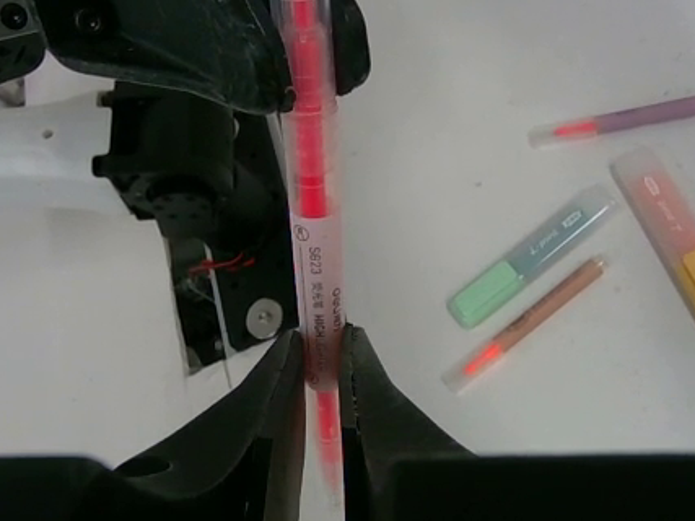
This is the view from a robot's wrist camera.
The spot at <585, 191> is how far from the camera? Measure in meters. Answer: It's roughly 0.399 meters from the lens.
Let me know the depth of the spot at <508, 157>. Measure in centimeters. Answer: It's 42.9 centimeters away.
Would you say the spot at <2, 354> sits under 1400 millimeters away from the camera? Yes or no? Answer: yes
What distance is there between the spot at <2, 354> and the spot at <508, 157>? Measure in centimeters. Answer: Around 46.6 centimeters.
